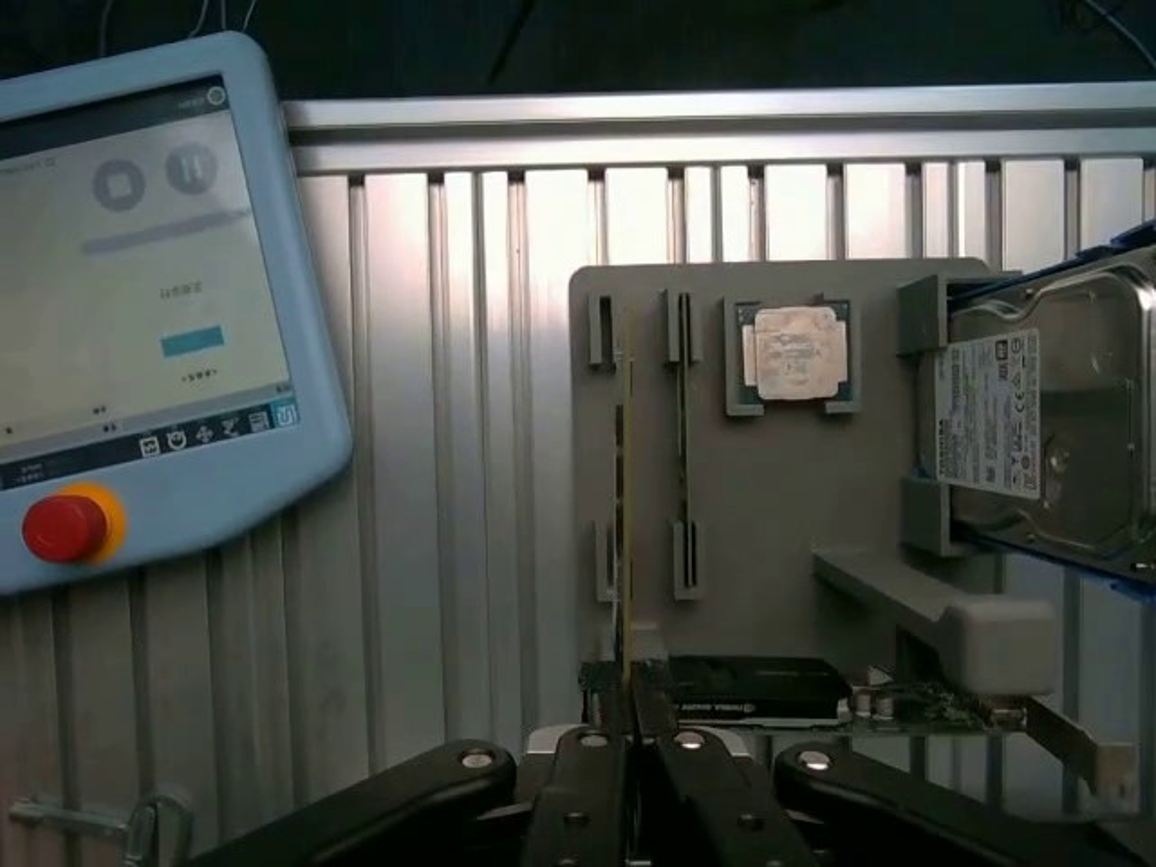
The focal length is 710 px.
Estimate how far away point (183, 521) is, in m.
0.318
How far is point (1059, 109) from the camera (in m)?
0.352
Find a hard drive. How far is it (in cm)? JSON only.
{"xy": [1037, 410], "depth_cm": 25.3}
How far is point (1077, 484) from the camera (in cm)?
23.5
